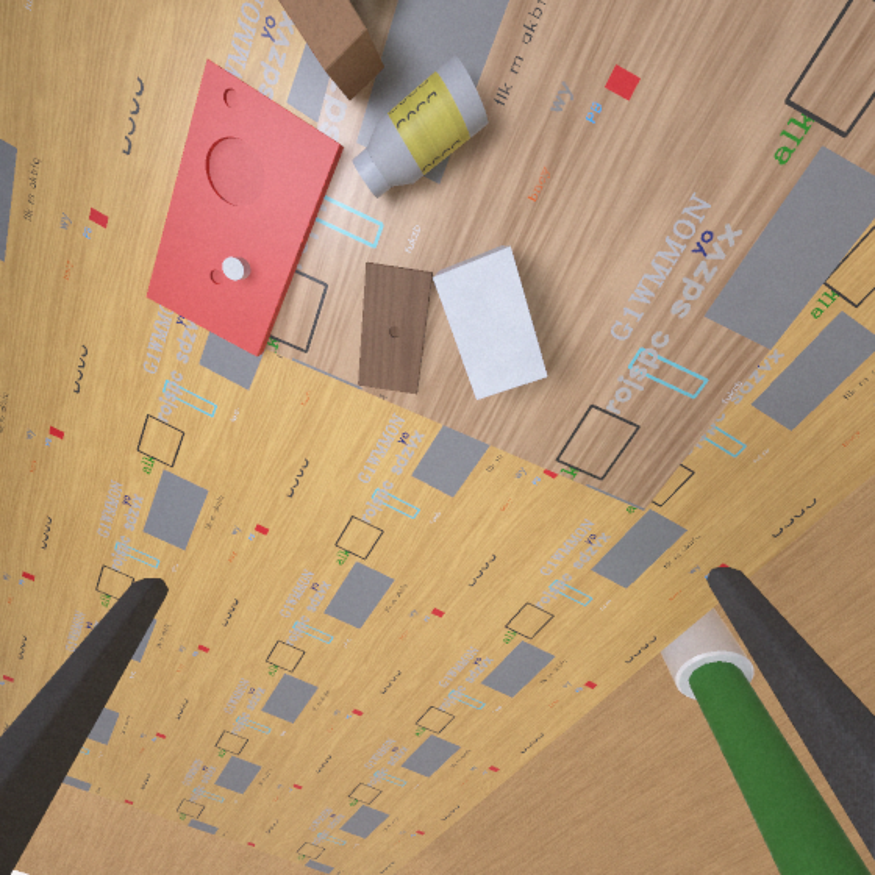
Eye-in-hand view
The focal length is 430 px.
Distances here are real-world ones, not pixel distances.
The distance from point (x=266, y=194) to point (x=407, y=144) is 0.123m.
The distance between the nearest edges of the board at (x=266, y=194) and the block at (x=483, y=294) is 0.108m.
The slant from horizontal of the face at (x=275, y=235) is 0°.
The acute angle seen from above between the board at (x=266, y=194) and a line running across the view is 60°.
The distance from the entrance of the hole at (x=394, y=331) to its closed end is 0.005m.
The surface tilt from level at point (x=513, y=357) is 0°.
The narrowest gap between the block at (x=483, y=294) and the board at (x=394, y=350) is 0.005m.
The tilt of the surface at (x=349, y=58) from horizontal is 89°.
